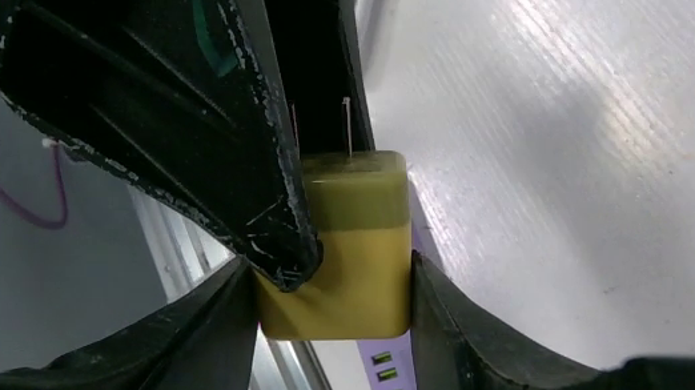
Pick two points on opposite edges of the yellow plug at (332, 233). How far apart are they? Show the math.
True size ≈ 4.7 cm
Opposite edges: (332, 153), (332, 340)
Size in the image = 340 - 153 = 187 px
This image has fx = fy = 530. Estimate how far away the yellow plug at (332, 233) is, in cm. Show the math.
Distance = focal length · true size / size in the image = 530 · 4.7 / 187 = 13.3 cm
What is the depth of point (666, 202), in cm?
26.7
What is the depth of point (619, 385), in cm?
3.6
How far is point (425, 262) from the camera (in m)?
0.13
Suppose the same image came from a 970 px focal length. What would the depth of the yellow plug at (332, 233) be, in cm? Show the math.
Distance = focal length · true size / size in the image = 970 · 4.7 / 187 = 24.4 cm
